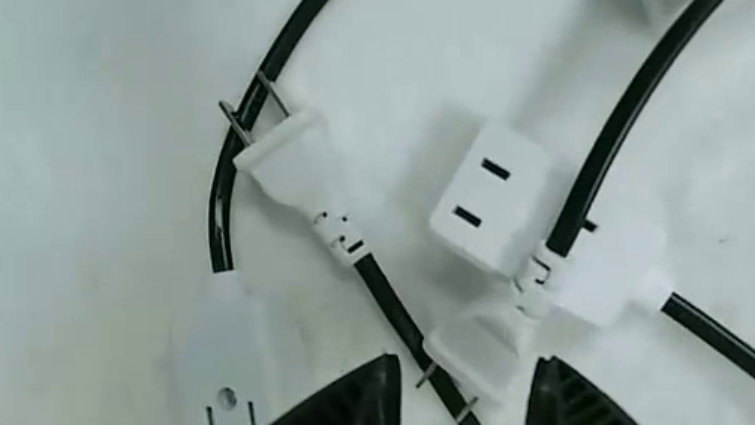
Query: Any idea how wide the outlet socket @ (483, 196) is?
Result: 23 millimeters
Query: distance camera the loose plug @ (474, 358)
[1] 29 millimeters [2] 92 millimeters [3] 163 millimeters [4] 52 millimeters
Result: [3] 163 millimeters
